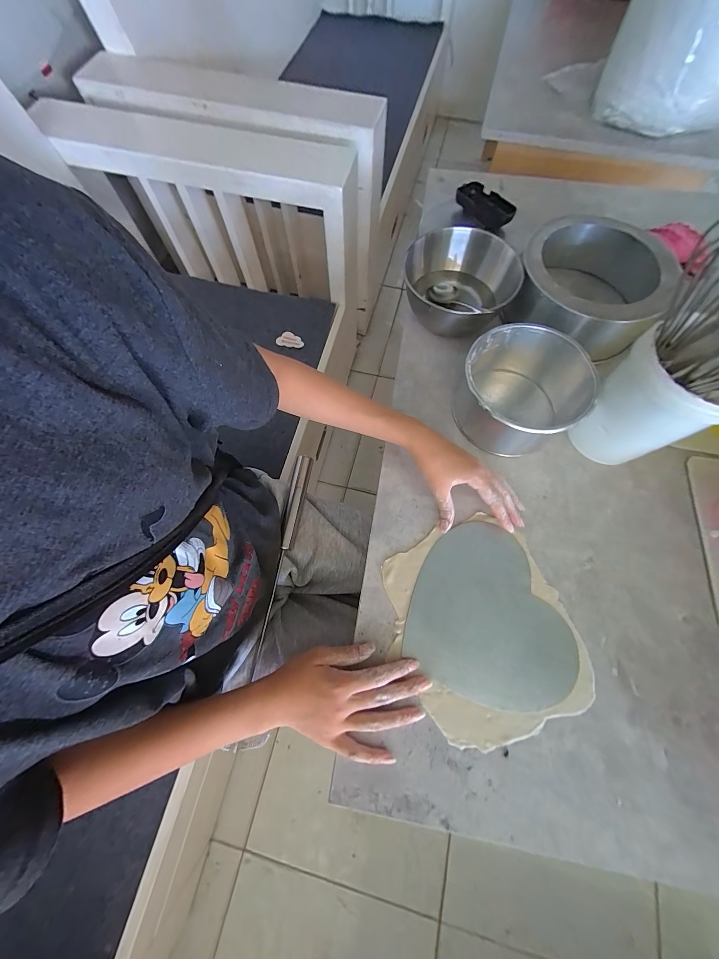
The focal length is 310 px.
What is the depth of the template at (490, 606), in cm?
34.3
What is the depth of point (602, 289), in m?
0.412
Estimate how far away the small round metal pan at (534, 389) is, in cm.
39.5
